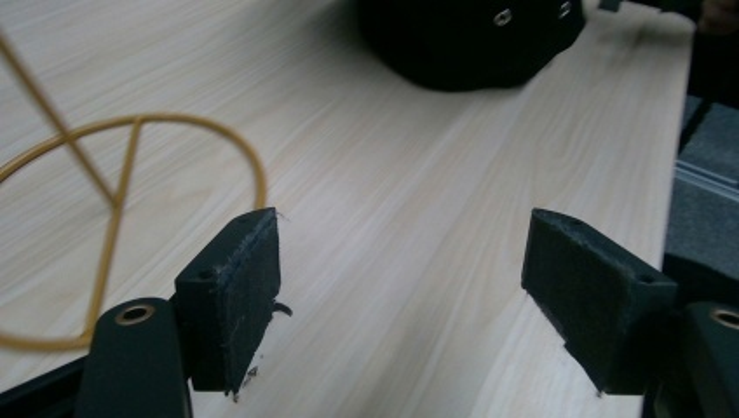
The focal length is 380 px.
Estimate how far from the lens pixel <54, 392> is. Round it. Don't use digits.
Answer:
Six centimetres.
Which is further into the scene, pixel <265, 215> or pixel <391, 277>?
Answer:
Pixel <391, 277>.
quick q: pixel <426, 354> farther from cam than pixel <551, 218>?
Answer:
Yes.
Would you say pixel <469, 380> or pixel <56, 79> is farther from the camera?
Answer:
Pixel <56, 79>.
What is the distance between pixel <469, 380> and pixel <426, 354>, measured point to point? Round it. Don't use digits.
Answer:
Two centimetres.
Now find how far pixel <54, 392> is from pixel <551, 218>. Round it. Don't use digits.
Answer:
Ten centimetres.
What is the distance between pixel <56, 79> and pixel <265, 215>, measured point to point? Round it. Don't use digits.
Answer:
Thirty centimetres.
